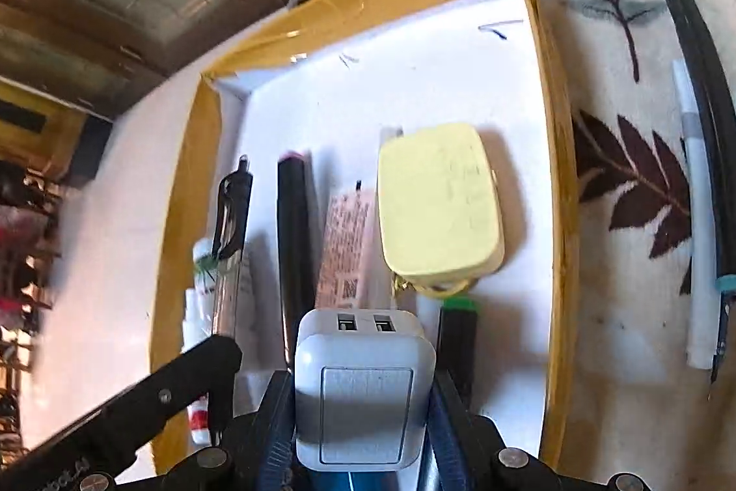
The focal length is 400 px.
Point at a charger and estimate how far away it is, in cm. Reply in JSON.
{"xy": [361, 391], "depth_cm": 10.7}
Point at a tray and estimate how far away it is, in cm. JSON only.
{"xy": [556, 228], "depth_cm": 10.3}
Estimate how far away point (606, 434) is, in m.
0.120
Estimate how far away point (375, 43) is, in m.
0.202
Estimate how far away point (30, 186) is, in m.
2.363
